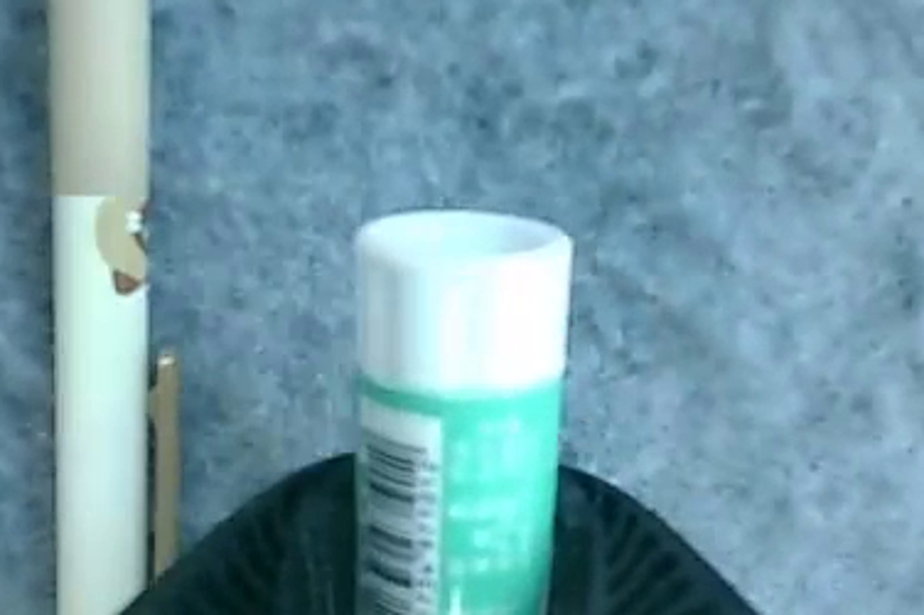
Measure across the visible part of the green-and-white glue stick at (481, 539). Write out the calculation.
Physical span: about 2.0 cm
Opposite edges: (356, 538), (550, 540)
Apparent span = sqrt((550 - 356)^2 + (540 - 538)^2) = 194 px
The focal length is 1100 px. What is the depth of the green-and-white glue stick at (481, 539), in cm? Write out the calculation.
Depth = focal length * physical span / apparent span = 1100 * 2.0 / 194 = 11.3 cm
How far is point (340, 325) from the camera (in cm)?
14.4
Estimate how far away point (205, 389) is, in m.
0.14
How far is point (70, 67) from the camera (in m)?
0.13
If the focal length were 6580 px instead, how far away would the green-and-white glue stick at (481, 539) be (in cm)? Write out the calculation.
Depth = focal length * physical span / apparent span = 6580 * 2.0 / 194 = 67.8 cm
